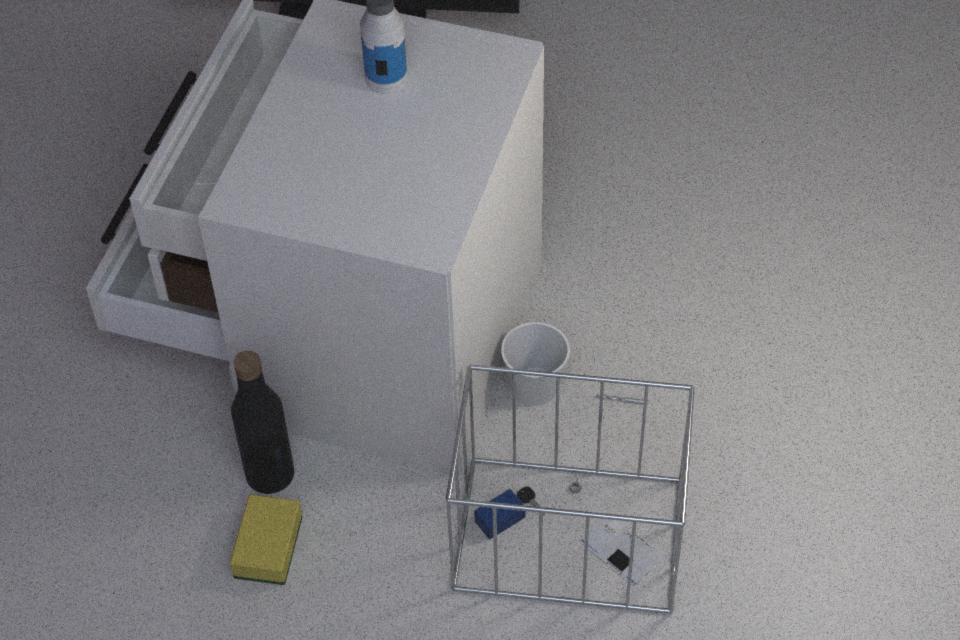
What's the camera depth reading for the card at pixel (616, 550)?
around 2.12m
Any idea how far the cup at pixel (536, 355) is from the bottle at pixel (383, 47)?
around 0.48m
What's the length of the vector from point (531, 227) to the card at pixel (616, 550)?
around 0.43m
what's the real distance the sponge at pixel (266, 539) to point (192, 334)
around 0.26m
